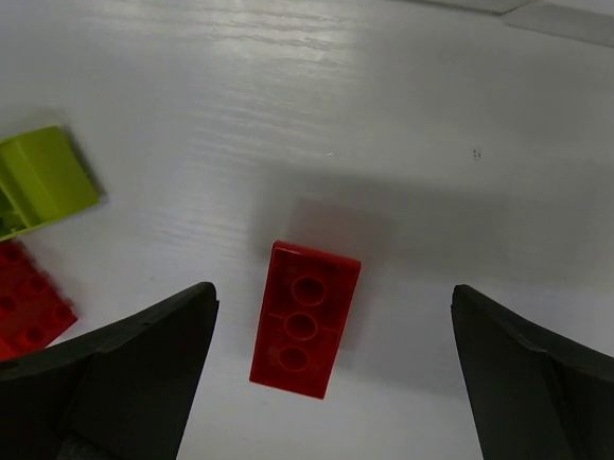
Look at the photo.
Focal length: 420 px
**The red lego near (310, 282) — how wide is it in reality?
1. 140 millimeters
2. 66 millimeters
3. 296 millimeters
4. 31 millimeters**
4

**Depth to the red lego near (310, 282), please.
1. 79 millimeters
2. 152 millimeters**
2

**Estimate the real-world distance between the lime green brick near (46, 187) and the red lego near (310, 282).
1. 56 millimeters
2. 101 millimeters
3. 182 millimeters
4. 330 millimeters**
2

